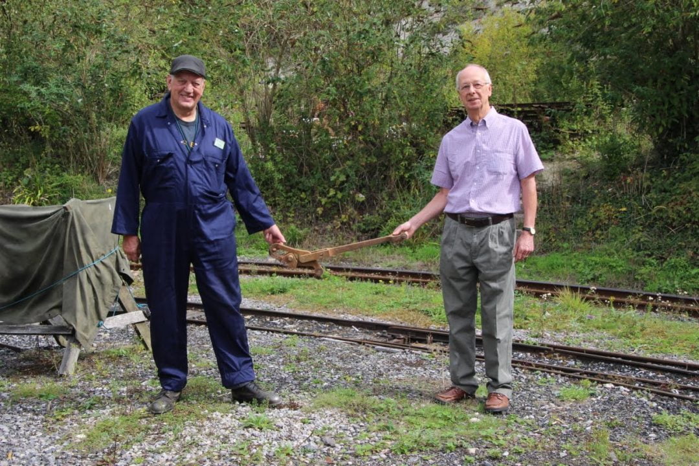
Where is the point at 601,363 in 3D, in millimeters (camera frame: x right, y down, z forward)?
(2200, 1138, 6559)

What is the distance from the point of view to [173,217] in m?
4.85

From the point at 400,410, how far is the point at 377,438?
0.51 metres

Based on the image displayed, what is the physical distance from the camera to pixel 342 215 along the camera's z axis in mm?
14641

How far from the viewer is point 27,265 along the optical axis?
242 inches

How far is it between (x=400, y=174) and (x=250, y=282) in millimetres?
5591

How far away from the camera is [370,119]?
582 inches

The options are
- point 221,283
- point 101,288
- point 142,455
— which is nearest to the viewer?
point 142,455

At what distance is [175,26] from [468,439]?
44.6 feet

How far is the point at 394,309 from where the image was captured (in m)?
8.75

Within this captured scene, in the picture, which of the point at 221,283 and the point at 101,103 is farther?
the point at 101,103

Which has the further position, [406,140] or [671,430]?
[406,140]

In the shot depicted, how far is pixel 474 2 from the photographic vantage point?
17016 mm

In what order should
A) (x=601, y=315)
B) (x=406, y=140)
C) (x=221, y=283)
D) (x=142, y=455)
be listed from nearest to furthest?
(x=142, y=455)
(x=221, y=283)
(x=601, y=315)
(x=406, y=140)

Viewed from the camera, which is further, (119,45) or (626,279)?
(119,45)

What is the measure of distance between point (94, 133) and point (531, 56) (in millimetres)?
10284

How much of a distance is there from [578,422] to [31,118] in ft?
51.6

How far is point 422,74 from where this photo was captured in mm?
14781

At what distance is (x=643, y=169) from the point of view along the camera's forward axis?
13609 mm

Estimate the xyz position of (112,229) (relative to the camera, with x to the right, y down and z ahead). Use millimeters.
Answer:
(-1552, -23, 4930)

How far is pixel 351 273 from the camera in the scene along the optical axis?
11016 mm

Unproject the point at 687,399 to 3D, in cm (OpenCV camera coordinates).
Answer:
(250, 123, 555)

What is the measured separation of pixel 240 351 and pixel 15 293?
89.5 inches
